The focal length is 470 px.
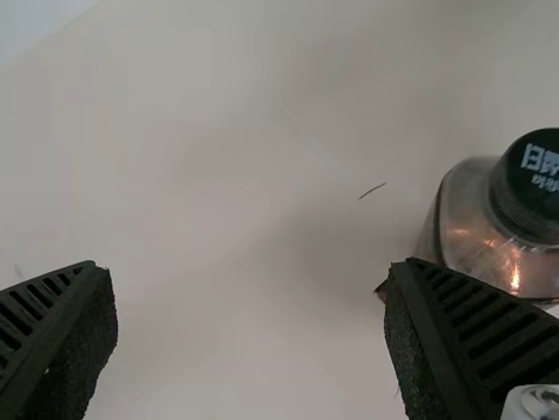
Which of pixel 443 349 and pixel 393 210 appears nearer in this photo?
pixel 443 349

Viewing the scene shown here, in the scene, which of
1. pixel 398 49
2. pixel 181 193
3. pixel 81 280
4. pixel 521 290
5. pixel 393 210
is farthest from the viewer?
pixel 398 49

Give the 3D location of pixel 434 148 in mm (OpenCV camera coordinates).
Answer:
(117, -46, 352)

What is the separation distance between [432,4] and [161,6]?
0.795 ft

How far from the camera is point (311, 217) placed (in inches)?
13.44

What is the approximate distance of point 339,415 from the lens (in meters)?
0.29

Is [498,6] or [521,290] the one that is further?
[498,6]

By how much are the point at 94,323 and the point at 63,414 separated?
0.074 ft

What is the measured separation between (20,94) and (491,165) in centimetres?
39.6

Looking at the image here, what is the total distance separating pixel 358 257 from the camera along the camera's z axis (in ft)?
1.07

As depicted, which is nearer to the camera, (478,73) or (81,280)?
(81,280)

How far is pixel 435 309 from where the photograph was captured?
9.7cm

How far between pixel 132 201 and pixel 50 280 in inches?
10.37

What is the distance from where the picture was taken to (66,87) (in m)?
0.41

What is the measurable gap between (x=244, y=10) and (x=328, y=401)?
335mm

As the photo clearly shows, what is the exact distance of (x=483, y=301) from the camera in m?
0.10

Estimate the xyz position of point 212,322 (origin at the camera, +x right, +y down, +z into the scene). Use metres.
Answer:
(-0.046, 0.078, 0.320)

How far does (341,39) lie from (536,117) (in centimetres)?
16.7

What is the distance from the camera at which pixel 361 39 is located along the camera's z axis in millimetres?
397

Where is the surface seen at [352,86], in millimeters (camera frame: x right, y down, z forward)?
(59, -100, 381)

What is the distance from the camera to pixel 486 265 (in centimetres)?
18.4

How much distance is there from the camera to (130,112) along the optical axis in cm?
39.5

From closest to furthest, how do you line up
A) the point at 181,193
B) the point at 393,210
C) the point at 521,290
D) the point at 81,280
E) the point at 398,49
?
the point at 81,280 < the point at 521,290 < the point at 393,210 < the point at 181,193 < the point at 398,49
